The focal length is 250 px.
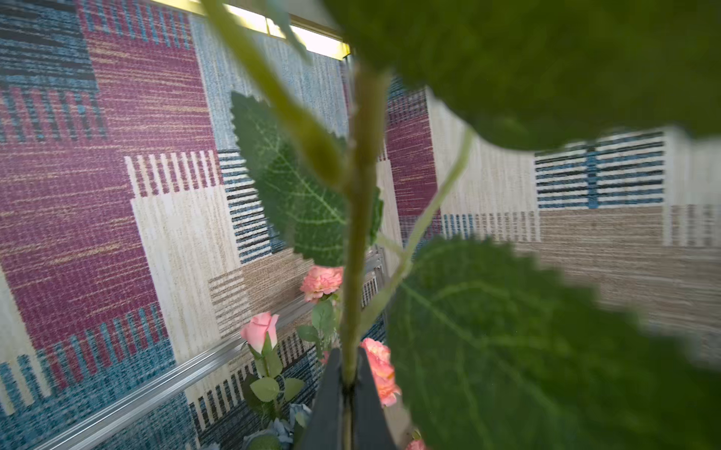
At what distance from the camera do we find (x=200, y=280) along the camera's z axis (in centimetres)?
45.1

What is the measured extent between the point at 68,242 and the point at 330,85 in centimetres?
58.6

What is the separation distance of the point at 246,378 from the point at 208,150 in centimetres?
42.7

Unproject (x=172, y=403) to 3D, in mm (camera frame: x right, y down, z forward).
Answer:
(-297, 293, 424)

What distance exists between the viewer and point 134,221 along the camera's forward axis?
0.380 m

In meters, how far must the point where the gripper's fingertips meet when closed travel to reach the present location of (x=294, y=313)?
0.525

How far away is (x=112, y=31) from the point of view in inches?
14.17

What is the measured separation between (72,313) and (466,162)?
0.718 meters

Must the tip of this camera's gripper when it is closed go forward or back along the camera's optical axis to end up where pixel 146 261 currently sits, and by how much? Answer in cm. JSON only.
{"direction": "forward", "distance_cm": 29.8}

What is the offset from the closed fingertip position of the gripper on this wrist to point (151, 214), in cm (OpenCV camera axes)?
(-30.8, -5.6, 30.0)

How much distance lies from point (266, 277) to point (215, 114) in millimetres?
316

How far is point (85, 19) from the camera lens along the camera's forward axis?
340 mm

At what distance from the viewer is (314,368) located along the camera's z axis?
0.641m

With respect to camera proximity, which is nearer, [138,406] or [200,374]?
[138,406]

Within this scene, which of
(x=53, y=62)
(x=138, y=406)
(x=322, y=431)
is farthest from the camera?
(x=138, y=406)

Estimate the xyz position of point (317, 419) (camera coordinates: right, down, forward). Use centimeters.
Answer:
(-0.8, 4.8, 6.4)

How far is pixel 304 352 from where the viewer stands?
62.0 centimetres

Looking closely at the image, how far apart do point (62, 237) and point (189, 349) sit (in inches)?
9.60

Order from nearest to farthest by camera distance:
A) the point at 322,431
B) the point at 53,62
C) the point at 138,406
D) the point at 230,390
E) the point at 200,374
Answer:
the point at 322,431 < the point at 53,62 < the point at 138,406 < the point at 200,374 < the point at 230,390

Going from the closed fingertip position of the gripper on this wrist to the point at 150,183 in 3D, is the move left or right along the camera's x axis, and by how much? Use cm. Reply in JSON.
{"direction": "left", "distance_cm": 30.9}

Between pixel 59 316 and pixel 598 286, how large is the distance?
855 millimetres

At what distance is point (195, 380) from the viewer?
0.441m

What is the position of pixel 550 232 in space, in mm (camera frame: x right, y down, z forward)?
(403, 27, 502)

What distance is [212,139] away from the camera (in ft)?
1.493

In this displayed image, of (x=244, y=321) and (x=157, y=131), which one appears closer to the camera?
(x=157, y=131)

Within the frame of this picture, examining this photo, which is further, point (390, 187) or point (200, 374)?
point (390, 187)

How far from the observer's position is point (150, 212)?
394mm
